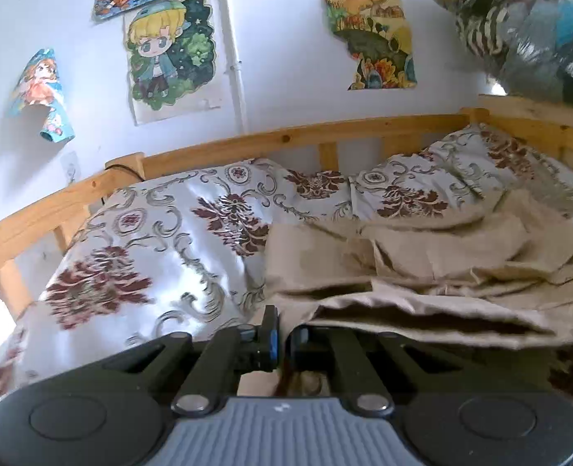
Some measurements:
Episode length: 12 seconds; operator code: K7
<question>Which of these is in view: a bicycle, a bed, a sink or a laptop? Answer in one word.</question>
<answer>Bed</answer>
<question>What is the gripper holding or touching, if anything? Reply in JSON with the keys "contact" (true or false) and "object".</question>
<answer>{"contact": true, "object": "beige cloth"}</answer>
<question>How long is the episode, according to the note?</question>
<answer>12 seconds</answer>
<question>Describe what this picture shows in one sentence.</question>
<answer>A black gripper pinches a fold of beige cloth on a bed with a patterned sheet and a wooden frame, with cartoon pictures on the white wall behind.</answer>
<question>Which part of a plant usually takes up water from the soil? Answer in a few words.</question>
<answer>The roots</answer>
<question>Between the floral bedspread at (x=164, y=251) and the spot at pixel (x=104, y=22), how much farther out is the latter (mm)?</question>
<answer>Approx. 171 millimetres.</answer>
